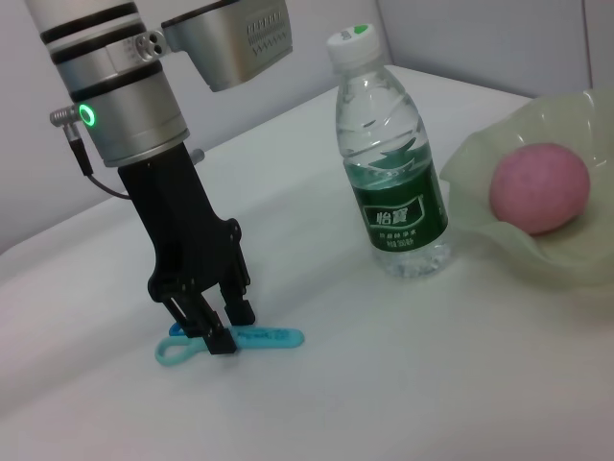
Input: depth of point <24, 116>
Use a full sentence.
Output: Along the camera's viewing axis, point <24, 116> is 71.4cm out.
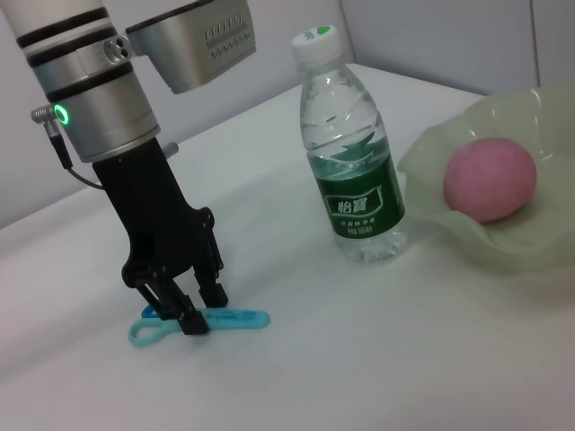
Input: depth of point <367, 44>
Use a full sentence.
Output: Along the camera's viewing axis, point <367, 44> is 81.8cm out.
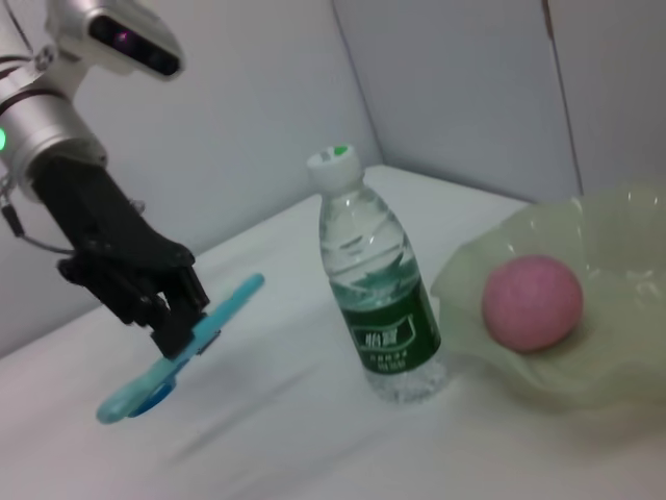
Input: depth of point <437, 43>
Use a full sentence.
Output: Along the camera's viewing axis, point <437, 43> is 65.2cm out.
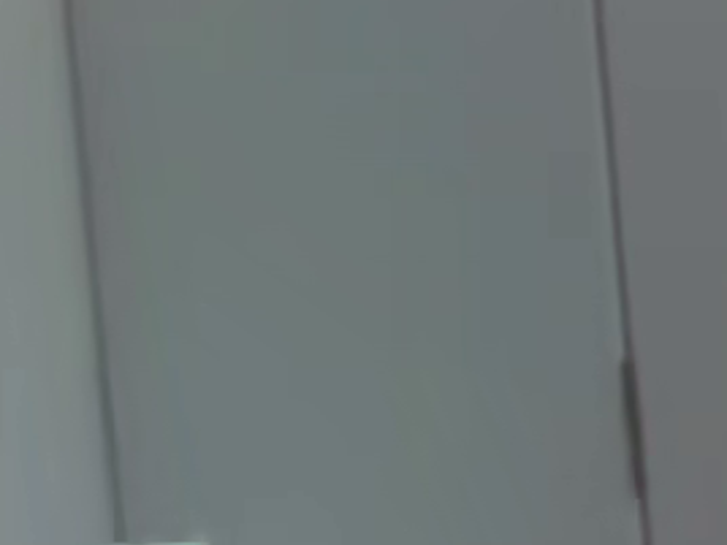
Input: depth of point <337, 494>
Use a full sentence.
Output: Along the camera's viewing axis, point <337, 494> is 72.5cm out.
